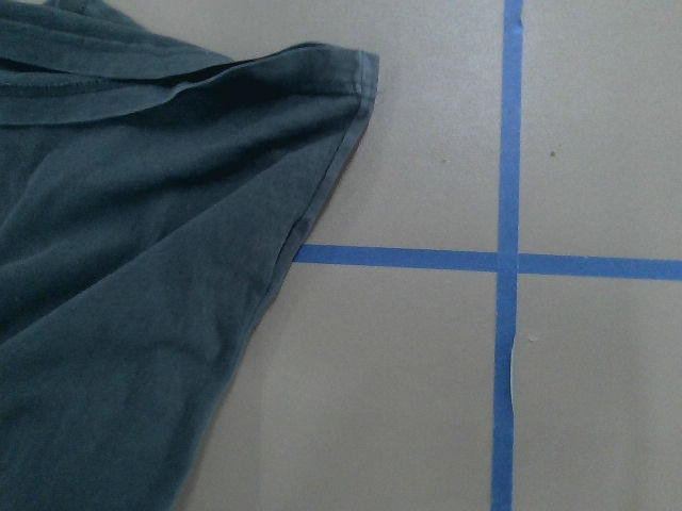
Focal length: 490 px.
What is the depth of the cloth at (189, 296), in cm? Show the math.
Actual size ~ 22.8 cm
Edges: (189, 45), (189, 468)
Size in the image = 468 - 45 = 423 px
Depth = focal length * actual size / size in the image = 490 * 22.8 / 423 = 26.4 cm
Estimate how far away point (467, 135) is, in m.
0.259
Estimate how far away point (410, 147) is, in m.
0.261
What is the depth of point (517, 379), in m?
0.240
